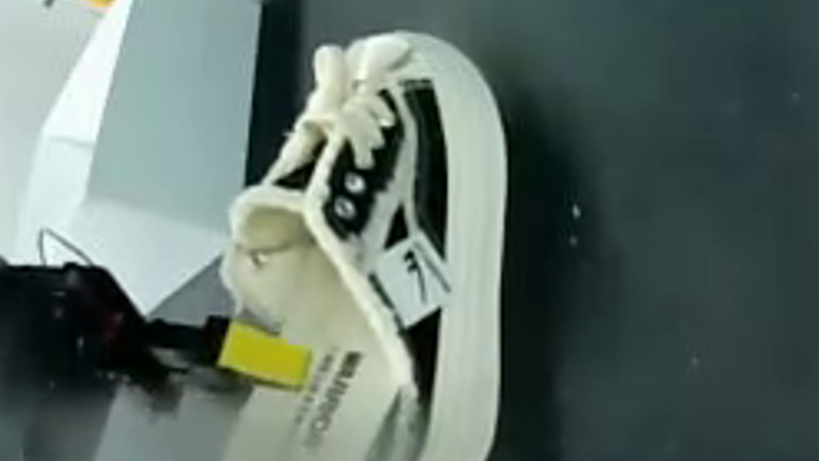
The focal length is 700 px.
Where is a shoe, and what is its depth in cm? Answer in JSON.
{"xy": [366, 243], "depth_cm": 30.9}
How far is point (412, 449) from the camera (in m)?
0.301
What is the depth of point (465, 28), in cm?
39.7
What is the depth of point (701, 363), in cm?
24.0
